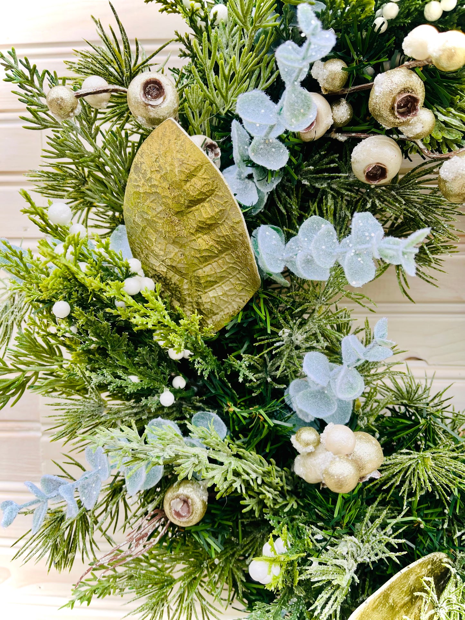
Input: So how far away from us is the gum nut cluster at 337,457 in this picture (cm)? Leave out the unit.
Output: 31.4
Input: I'm about to grab the gold leaf ornament at 189,226. How wide is it (cm)? Leave out the unit.
Output: 6.5
Input: Exceeds 4 centimeters in width: the pale blue-green leaf at 298,108?
Output: no
